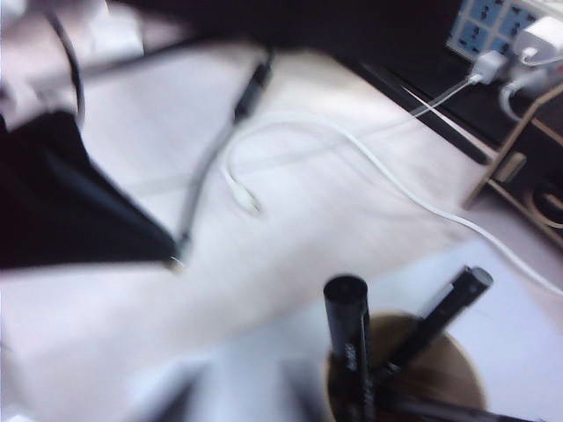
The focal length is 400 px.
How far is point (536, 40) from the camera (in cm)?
40.3
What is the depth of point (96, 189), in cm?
17.3
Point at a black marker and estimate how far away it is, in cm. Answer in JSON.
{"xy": [345, 290], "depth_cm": 16.5}
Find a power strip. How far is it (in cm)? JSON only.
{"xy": [487, 25], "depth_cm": 47.5}
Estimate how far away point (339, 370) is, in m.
0.182
